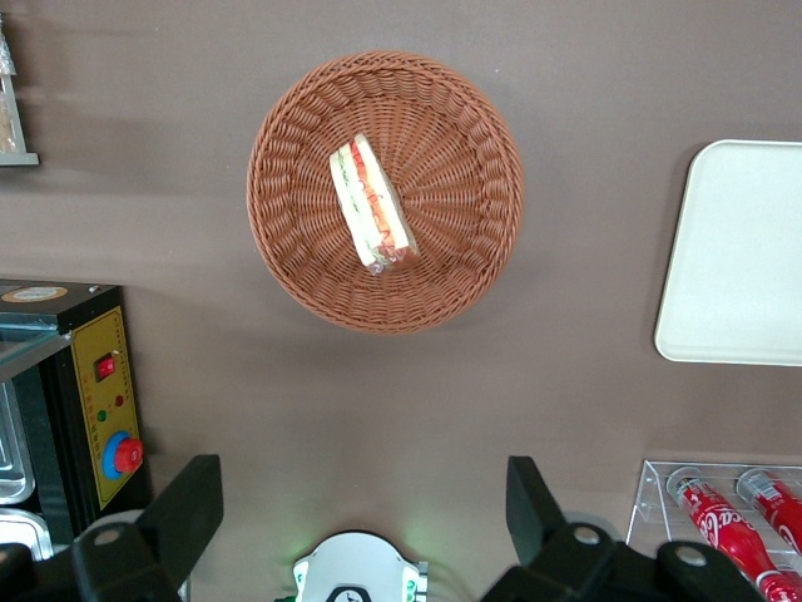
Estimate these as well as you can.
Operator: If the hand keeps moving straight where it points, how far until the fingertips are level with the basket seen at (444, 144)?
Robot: Measured along the approach axis, the fingertips are short of the basket seen at (444, 144) by 0.409m.
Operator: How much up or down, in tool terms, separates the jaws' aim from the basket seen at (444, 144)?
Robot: In the eye-in-hand camera, the up/down gap between the gripper's aim and the basket seen at (444, 144) is 0.168m up.
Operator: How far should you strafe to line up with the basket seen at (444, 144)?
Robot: Compared with the fingertips, the basket seen at (444, 144) sits off to the side by 0.059m to the right.
